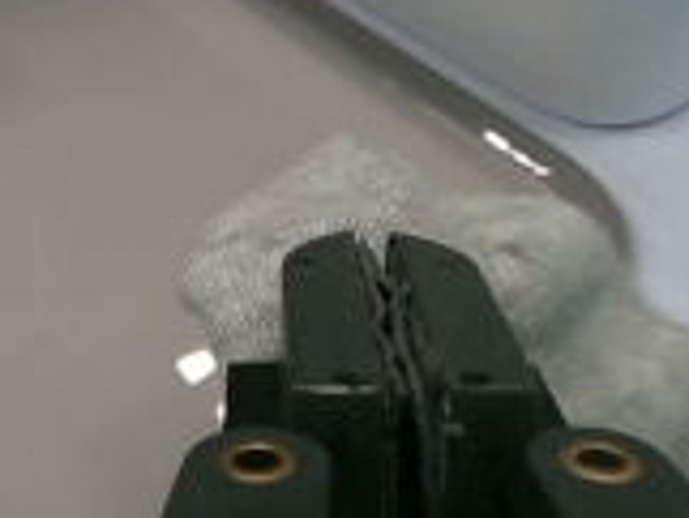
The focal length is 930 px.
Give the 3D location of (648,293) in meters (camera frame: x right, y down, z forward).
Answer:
(0.065, 0.007, 0.203)

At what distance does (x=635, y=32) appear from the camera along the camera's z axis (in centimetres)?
21.1

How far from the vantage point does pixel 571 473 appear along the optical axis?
2.75 inches

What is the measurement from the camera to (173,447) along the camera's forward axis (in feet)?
0.610

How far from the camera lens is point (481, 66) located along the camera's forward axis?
0.249 m

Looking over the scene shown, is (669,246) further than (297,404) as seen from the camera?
Yes

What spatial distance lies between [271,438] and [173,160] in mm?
179

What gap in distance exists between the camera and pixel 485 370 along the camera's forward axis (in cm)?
8.0

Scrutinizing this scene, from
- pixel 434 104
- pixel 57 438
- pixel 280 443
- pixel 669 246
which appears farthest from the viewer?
pixel 434 104

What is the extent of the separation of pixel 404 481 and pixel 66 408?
0.418 ft

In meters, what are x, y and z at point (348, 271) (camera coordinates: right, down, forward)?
(0.000, 0.001, 0.108)

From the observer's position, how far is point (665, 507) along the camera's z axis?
0.216 ft

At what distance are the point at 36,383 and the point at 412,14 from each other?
0.464ft

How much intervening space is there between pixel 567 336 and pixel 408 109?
0.349 feet

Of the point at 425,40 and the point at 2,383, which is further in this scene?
the point at 425,40

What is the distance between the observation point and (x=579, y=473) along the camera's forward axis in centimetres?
7.0

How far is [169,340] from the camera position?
20.4cm

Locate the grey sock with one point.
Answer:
(327, 207)
